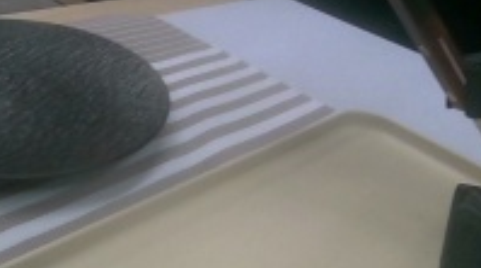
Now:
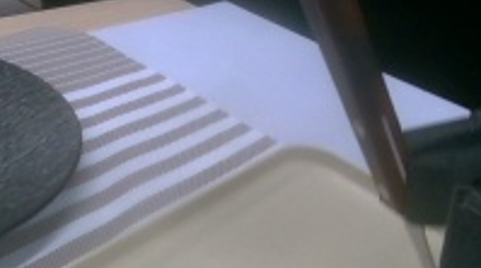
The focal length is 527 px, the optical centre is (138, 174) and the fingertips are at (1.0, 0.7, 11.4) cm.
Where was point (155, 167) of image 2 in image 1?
[230, 125]
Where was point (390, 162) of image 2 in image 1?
[452, 73]
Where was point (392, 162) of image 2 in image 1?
[453, 73]
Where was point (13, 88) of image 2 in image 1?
[103, 55]
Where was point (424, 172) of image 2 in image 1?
[479, 76]
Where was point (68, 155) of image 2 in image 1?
[158, 110]
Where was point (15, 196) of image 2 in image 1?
[118, 138]
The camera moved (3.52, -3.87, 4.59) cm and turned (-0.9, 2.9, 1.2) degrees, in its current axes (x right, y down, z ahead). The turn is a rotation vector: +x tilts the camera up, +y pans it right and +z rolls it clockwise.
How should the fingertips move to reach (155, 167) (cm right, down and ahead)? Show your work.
Same point in image 1: (230, 125)
Lens distortion: small
With the camera's turn undone = (230, 125) rotated by (0.9, -2.9, -1.2) degrees = (202, 115)
Parallax in y = 115 - 167 = -52 px
Pixels from centre = 115 - 174 = -59 px
Depth = (focal length × move down - pixels from centre × move ahead) / parallax = (527 × (-3.87) - (-59) × 4.59) / (-52) = (-2039.49 - (-270.81)) / (-52) = -1768.68 / (-52) = 34.0 cm
Right of the camera = (x - centre x) × depth / focal length = (155 - 138) × 34.0 / 527 = 1.1 cm
Down from the camera = (y - centre y) × depth / focal length = (167 - 174) × 34.0 / 527 = -0.5 cm
From the fingertips = (right, down, depth) - fingertips = (1.1, -0.5, 34.0) - (1.0, 0.7, 11.4) = (0.1, -1.2, 22.6) cm
Between the fingers? no
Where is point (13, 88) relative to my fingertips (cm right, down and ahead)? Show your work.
Same point in image 1: (103, 55)
Lens distortion: small
With the camera's turn undone = (103, 55) rotated by (0.9, -2.9, -1.2) degrees = (73, 47)
Parallax in x = 73 - 13 = 60 px
Pixels from centre = 73 - 138 = -65 px
Depth = (focal length × move right - pixels from centre × move ahead) / parallax = (527 × 3.52 - (-65) × 4.59) / 60 = (1855.04 - (-298.35)) / 60 = 2153.39 / 60 = 35.9 cm
Right of the camera = (x - centre x) × depth / focal length = (13 - 138) × 35.9 / 527 = -8.5 cm
Down from the camera = (y - centre y) × depth / focal length = (88 - 174) × 35.9 / 527 = -5.9 cm
From the fingertips = (right, down, depth) - fingertips = (-8.5, -5.9, 35.9) - (1.0, 0.7, 11.4) = (-9.5, -6.6, 24.5) cm
Between the fingers? no
